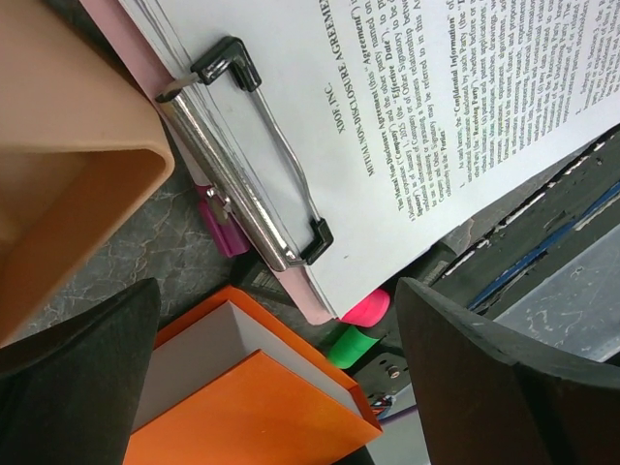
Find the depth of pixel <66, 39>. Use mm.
97

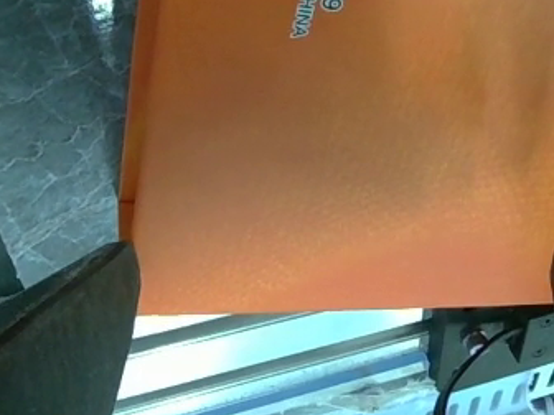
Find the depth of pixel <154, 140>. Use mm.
148

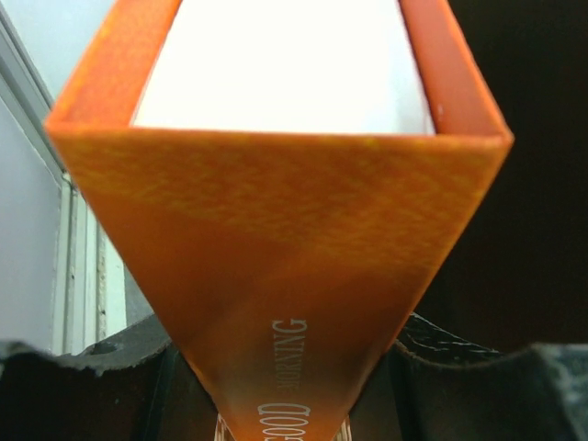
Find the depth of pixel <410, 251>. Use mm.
57

